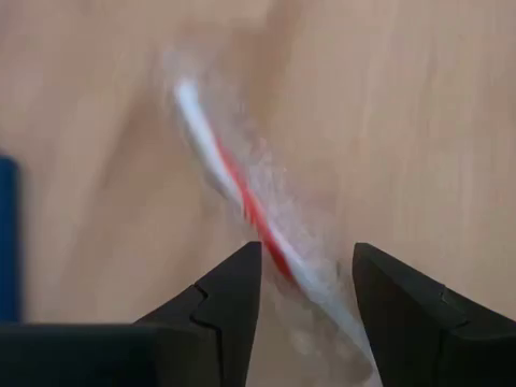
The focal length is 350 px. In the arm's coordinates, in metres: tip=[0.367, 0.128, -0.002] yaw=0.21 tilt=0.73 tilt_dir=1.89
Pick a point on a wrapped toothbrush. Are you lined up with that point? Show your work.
Wrapped toothbrush: at (261, 232)
Where the gripper would land if it went straight down: (315, 260)
Offset right in the picture ~ -0.017 m
Offset up in the picture ~ 0.010 m
Picture right, in the arm's axes = (cos(yaw), sin(yaw)) = (cos(0.21), sin(0.21)) = (0.978, 0.208)
Picture up, in the arm's axes = (-sin(yaw), cos(yaw)) = (-0.208, 0.978)
Move = offset right * picture right + offset up * picture up = -0.017 * (0.978, 0.208) + 0.010 * (-0.208, 0.978) = (-0.019, 0.006) m
Target = tip + move = (0.367, 0.128) + (-0.019, 0.006) = (0.348, 0.134) m
Length of the move = sqrt((-0.019)**2 + 0.006**2) = 0.01992 m
Lined up (within 0.02 m)? 0.01992 < 0.02, so yes
